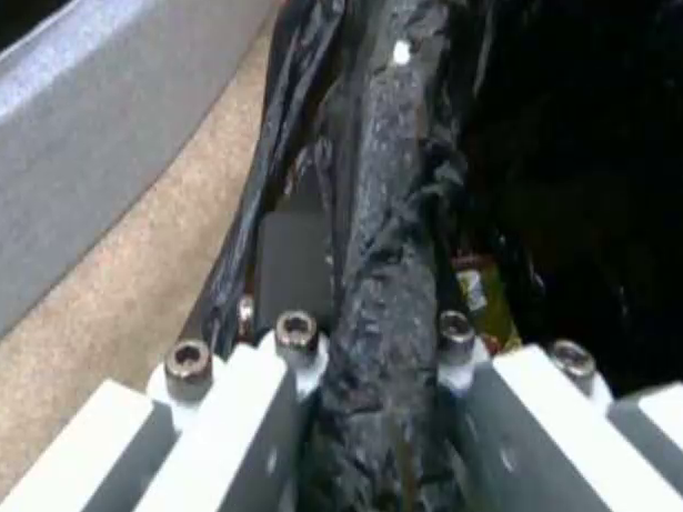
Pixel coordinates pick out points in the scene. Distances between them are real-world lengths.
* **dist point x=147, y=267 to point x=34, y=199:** 12.8cm.
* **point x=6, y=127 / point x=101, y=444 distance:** 40.8cm.
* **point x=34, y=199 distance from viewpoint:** 45.3cm.
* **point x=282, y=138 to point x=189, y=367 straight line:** 6.9cm.
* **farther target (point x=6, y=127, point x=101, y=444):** Point x=6, y=127.
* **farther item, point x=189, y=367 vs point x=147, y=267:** Point x=147, y=267.
